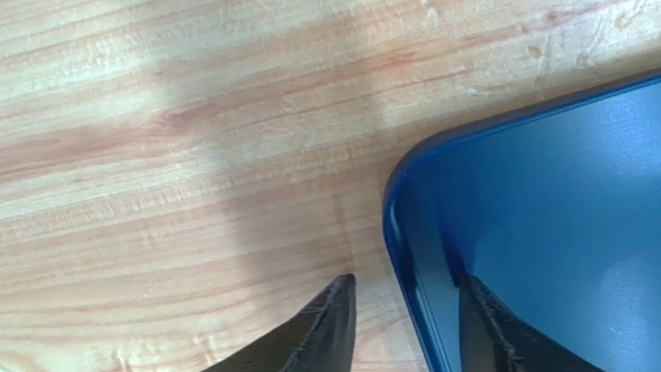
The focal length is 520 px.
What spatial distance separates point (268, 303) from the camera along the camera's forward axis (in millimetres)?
156

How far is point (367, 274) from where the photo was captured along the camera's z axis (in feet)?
0.491

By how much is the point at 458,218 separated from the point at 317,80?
52 millimetres

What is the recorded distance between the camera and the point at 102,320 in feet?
0.534

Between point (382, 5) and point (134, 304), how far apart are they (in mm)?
109

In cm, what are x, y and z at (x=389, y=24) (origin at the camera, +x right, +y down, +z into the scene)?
(1.4, -3.7, 12.1)

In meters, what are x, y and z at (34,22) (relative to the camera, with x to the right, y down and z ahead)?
(-0.064, -0.036, 0.128)

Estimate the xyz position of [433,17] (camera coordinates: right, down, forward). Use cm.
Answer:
(2.4, -3.8, 12.0)

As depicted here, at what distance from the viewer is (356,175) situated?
137 mm

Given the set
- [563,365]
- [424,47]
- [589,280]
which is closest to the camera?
[563,365]

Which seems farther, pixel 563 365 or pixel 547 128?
pixel 547 128

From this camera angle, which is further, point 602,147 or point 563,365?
point 602,147

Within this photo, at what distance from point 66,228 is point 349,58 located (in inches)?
3.50

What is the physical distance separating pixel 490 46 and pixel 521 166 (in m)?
0.031

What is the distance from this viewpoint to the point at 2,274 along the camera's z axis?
0.518 ft

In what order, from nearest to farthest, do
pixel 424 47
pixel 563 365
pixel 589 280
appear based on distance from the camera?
pixel 563 365
pixel 424 47
pixel 589 280

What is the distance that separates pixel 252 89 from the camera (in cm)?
13.0

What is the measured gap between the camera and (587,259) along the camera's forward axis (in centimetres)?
14.1

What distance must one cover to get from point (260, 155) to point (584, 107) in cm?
8.2

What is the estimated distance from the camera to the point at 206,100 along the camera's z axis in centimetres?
13.2

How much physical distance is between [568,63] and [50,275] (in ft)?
0.492

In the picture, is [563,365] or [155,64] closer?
[563,365]

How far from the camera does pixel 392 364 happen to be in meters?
0.163
